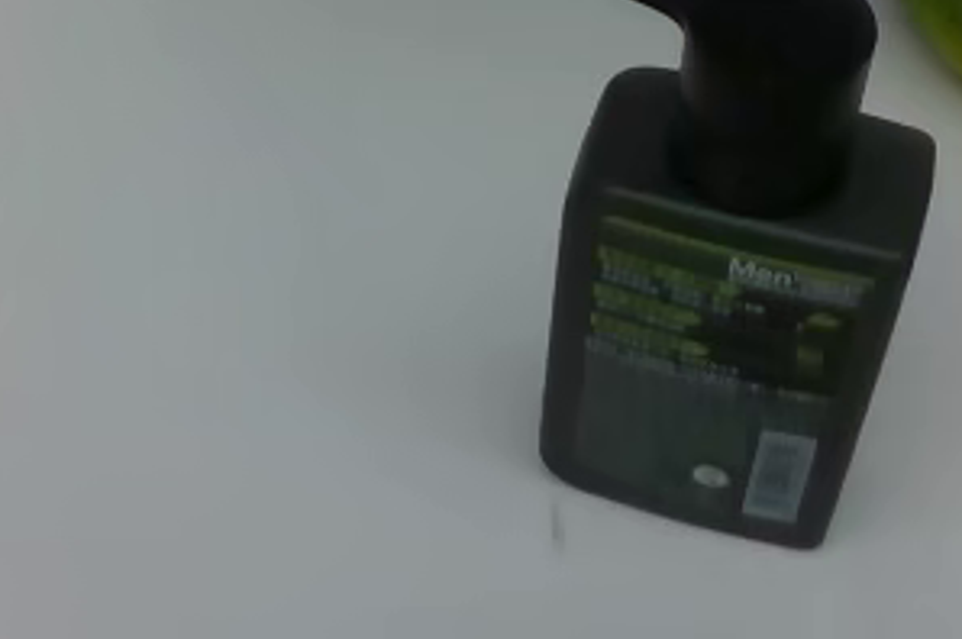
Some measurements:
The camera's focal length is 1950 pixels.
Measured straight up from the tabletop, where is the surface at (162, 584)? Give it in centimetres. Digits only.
0.0

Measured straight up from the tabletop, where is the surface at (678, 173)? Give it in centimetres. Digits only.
9.8

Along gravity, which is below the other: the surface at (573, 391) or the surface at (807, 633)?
surface at (807, 633)

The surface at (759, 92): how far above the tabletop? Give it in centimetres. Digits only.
12.4

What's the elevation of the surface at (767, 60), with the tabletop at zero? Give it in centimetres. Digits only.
12.8

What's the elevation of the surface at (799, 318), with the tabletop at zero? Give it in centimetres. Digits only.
7.7

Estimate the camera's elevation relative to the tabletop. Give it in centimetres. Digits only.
36.5

